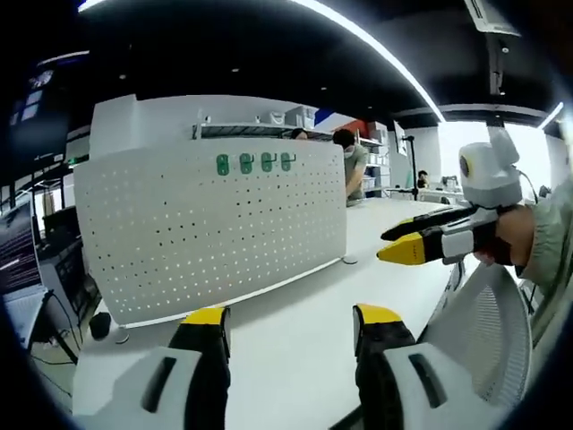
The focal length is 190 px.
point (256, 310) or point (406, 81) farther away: point (406, 81)
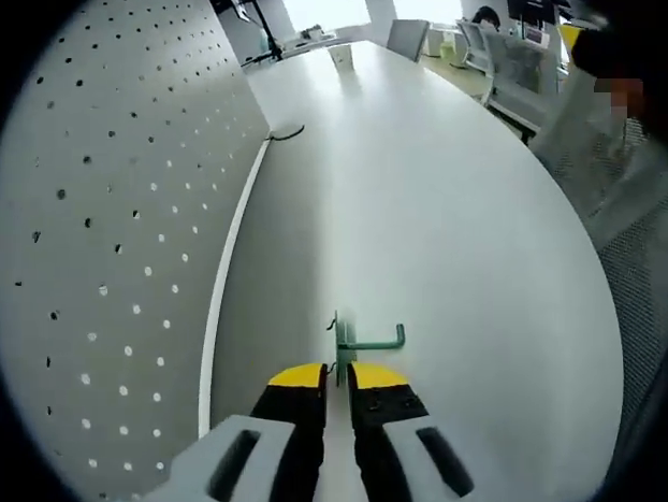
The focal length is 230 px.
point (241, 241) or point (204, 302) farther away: point (241, 241)
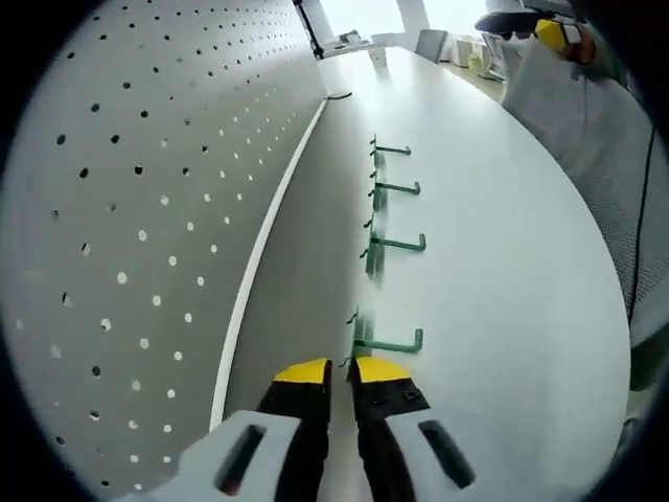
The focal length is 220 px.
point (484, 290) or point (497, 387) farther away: point (484, 290)
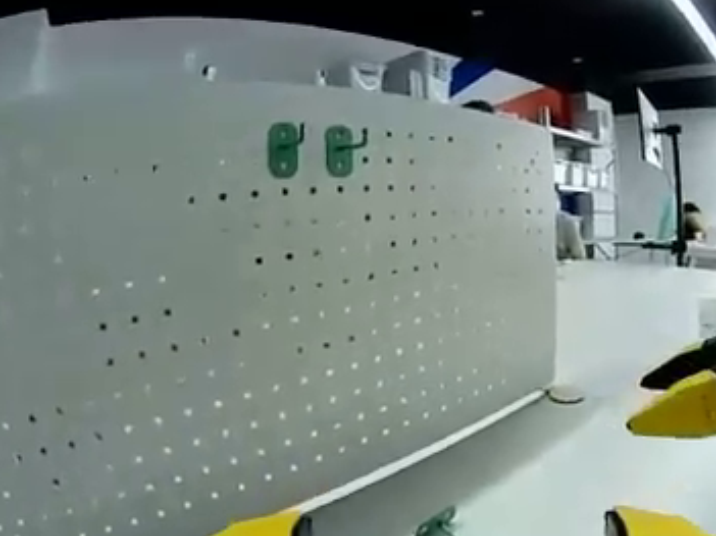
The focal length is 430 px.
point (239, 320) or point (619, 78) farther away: point (619, 78)
